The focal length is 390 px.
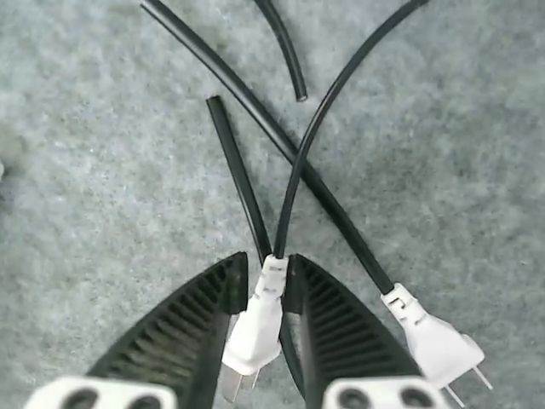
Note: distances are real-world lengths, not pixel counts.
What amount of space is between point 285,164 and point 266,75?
3.2 centimetres

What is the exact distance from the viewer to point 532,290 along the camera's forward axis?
14.8cm

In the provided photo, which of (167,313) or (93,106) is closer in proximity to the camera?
(167,313)

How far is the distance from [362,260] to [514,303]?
62 mm

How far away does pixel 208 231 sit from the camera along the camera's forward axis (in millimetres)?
148

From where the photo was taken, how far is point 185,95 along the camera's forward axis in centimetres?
14.6

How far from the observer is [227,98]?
14.1 cm

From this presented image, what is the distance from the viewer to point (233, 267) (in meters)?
0.121

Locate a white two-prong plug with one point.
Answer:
(255, 331)

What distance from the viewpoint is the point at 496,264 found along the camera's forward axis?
14.7cm

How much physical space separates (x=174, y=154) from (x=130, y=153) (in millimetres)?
18

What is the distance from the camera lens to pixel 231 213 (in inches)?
5.77

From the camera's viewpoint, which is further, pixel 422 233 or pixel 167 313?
pixel 422 233

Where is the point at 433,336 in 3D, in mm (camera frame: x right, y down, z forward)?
(60, 50, 142)

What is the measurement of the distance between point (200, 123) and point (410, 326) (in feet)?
0.358

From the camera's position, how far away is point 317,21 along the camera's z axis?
0.434 feet

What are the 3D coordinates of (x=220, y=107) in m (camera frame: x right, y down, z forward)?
(-0.018, -0.034, 0.140)

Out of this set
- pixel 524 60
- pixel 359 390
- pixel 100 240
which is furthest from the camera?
pixel 100 240
